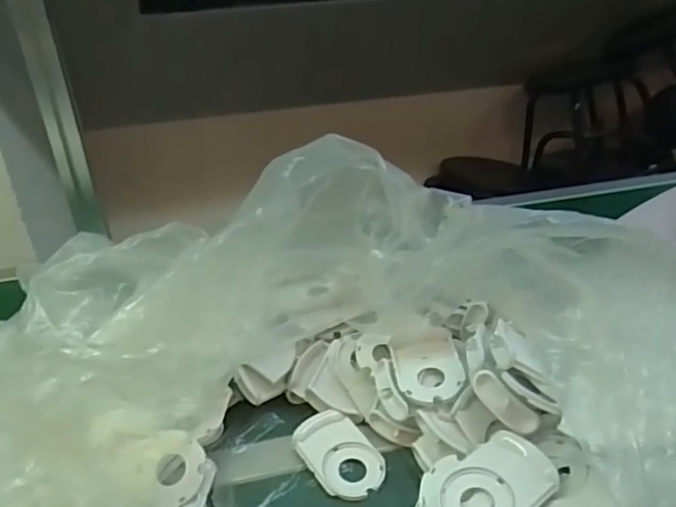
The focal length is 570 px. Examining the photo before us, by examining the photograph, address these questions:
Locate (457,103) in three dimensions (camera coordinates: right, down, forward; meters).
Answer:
(0.379, -0.476, 1.794)

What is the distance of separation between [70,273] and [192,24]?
133.5cm

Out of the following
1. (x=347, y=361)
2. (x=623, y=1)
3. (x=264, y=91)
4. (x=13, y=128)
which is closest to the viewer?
(x=347, y=361)

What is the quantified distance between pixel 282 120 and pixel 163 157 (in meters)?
0.413

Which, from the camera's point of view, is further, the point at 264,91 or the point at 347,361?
the point at 264,91

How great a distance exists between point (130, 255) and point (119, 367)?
0.205 metres

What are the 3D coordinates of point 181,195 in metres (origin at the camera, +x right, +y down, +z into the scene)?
(-0.537, -0.199, 1.938)

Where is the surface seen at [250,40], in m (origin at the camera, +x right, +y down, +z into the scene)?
(-0.266, -0.643, 1.713)

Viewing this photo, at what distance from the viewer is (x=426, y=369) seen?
0.496 m

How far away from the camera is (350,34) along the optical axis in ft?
5.524

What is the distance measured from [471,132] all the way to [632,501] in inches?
63.92

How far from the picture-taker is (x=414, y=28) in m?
1.654

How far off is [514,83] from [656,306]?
1.518m

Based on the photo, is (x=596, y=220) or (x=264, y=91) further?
(x=264, y=91)

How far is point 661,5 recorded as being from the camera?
154.1cm

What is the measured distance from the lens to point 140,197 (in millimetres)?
1895

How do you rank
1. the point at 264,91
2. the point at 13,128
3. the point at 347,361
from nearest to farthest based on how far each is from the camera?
the point at 347,361 → the point at 13,128 → the point at 264,91

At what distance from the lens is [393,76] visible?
174.3cm

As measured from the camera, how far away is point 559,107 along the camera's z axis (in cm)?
180.5

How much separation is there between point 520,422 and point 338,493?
0.517 ft

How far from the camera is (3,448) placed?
346mm

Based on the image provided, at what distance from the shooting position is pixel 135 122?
177.6 centimetres

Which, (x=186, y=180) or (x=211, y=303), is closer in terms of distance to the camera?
(x=211, y=303)
